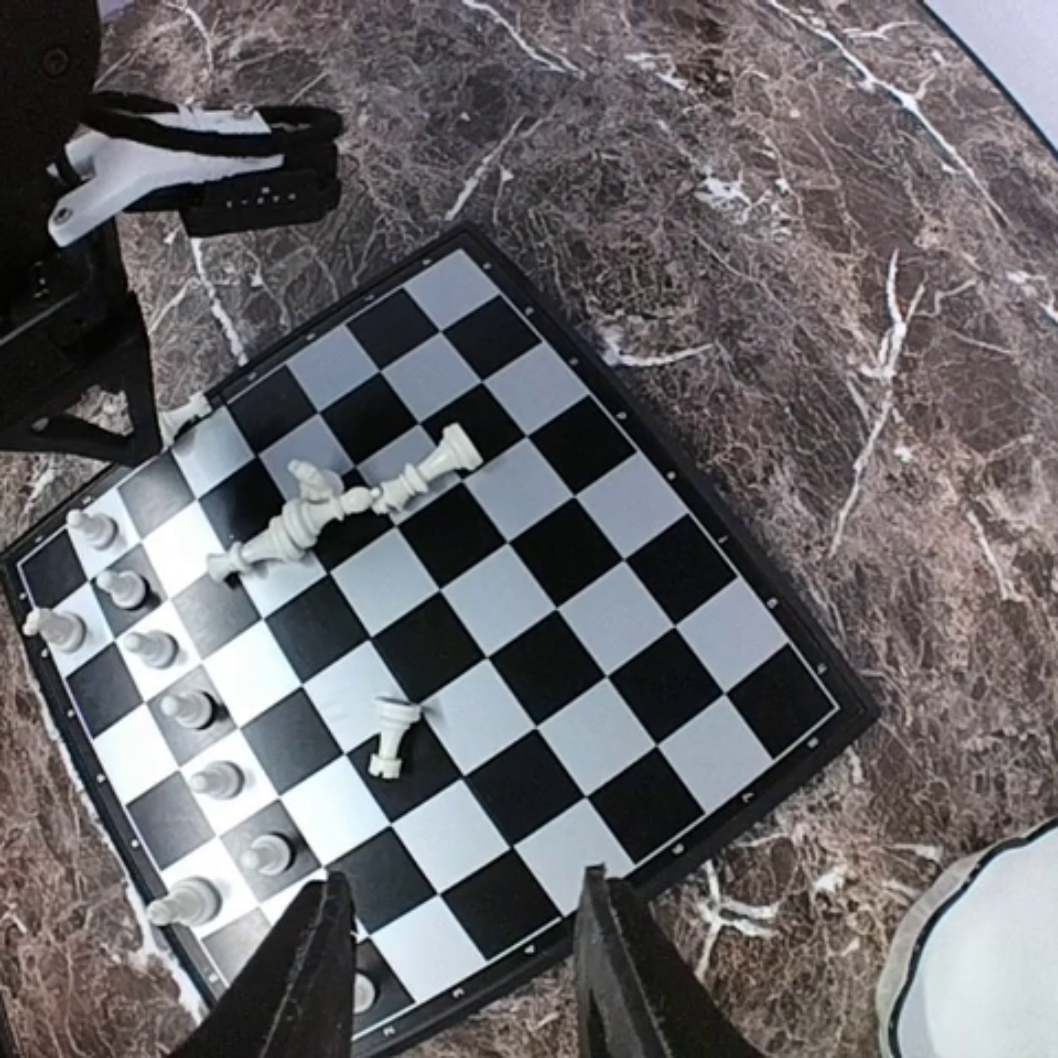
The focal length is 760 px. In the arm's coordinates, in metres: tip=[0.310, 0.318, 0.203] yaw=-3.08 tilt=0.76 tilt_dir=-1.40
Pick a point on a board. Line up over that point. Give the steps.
Board: at (627, 688)
Spot straight below the gripper: (515, 820)
Error right in the picture ≈ 0.042 m
Error up in the picture ≈ 0.048 m
Picture right, in the arm's axes = (cos(yaw), sin(yaw)) = (cos(-3.08), sin(-3.08)) = (-0.998, -0.062)
Picture up, in the arm's axes = (-sin(yaw), cos(yaw)) = (0.062, -0.998)
Move = error right * picture right + error up * picture up = 0.042 * (-0.998, -0.062) + 0.048 * (0.062, -0.998) = (-0.039, -0.051) m
New position = tip + move = (0.310, 0.318) + (-0.039, -0.051) = (0.271, 0.267) m
Distance to move = sqrt((-0.039)^2 + (-0.051)^2) = 0.064 m
Lined up before the move (within 0.02 m)? 0.064 >= 0.02, so no
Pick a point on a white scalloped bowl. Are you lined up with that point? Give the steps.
White scalloped bowl: at (1034, 953)
Spot straight below the gripper: (515, 820)
Error right in the picture ≈ 0.219 m
Error up in the picture ≈ -0.081 m
Picture right, in the arm's axes = (cos(yaw), sin(yaw)) = (cos(-3.08), sin(-3.08)) = (-0.998, -0.062)
Picture up, in the arm's axes = (-sin(yaw), cos(yaw)) = (0.062, -0.998)
Move = error right * picture right + error up * picture up = 0.219 * (-0.998, -0.062) + (-0.081) * (0.062, -0.998) = (-0.224, 0.067) m
New position = tip + move = (0.310, 0.318) + (-0.224, 0.067) = (0.086, 0.385) m
Distance to move = sqrt((-0.224)^2 + 0.067^2) = 0.234 m
Lined up (within 0.02 m)? 0.234 >= 0.02, so no
